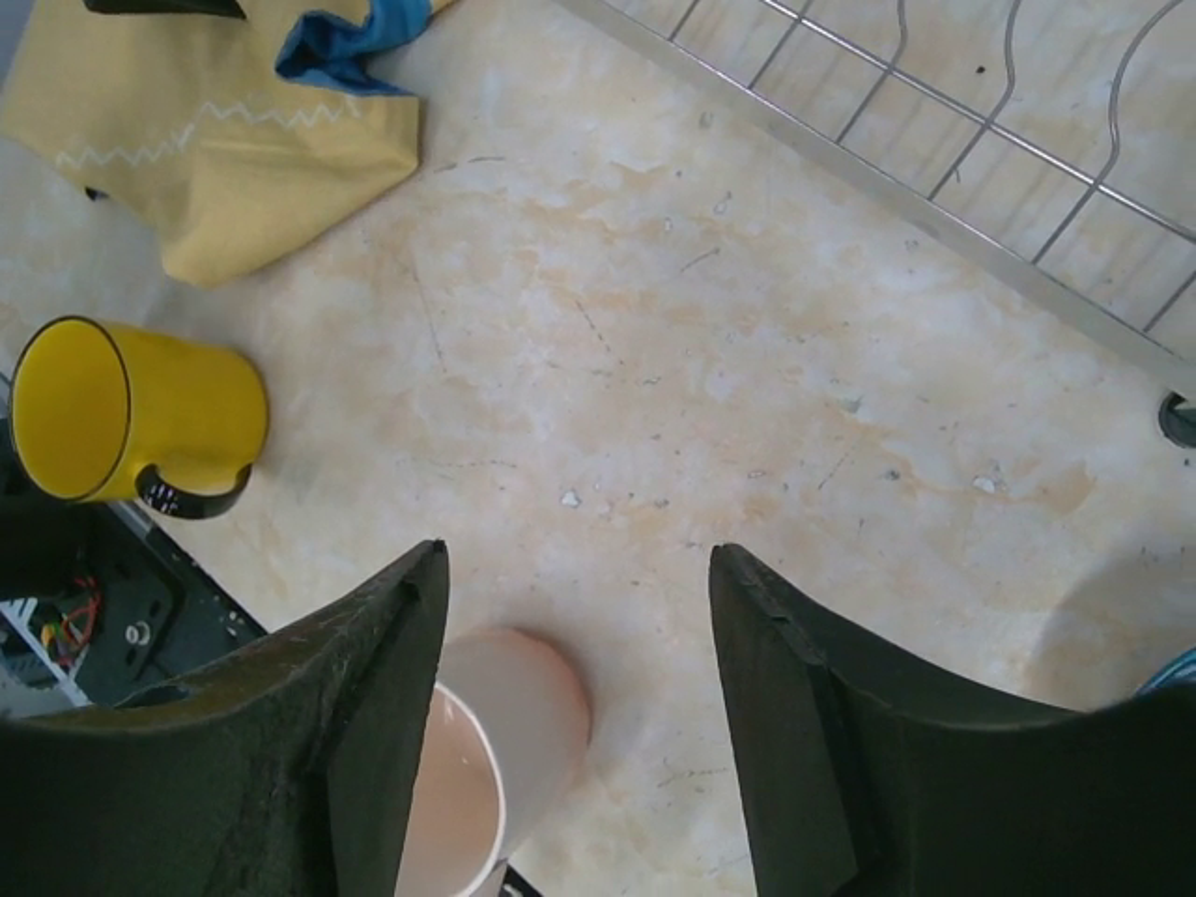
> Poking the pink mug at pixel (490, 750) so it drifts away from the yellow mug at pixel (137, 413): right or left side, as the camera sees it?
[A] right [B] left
B
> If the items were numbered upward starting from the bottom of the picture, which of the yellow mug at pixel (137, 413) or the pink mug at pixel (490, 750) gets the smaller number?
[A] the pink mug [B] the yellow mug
A
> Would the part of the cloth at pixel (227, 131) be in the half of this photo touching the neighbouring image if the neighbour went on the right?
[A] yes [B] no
B
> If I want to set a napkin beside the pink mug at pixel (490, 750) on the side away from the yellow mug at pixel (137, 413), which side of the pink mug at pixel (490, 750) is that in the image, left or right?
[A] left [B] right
B
